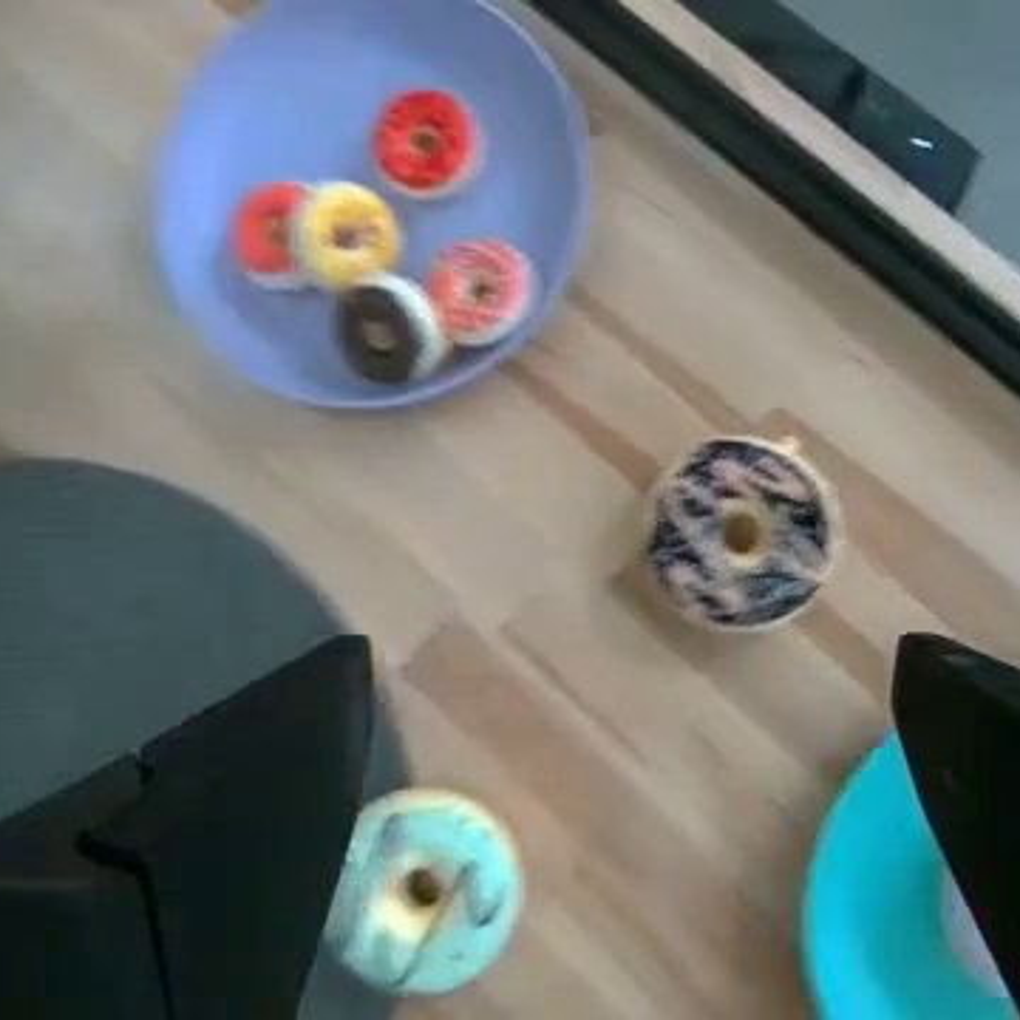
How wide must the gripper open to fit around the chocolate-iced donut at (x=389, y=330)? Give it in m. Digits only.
0.043
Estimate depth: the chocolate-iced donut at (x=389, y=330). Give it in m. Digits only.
0.392
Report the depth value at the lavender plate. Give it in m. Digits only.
0.425
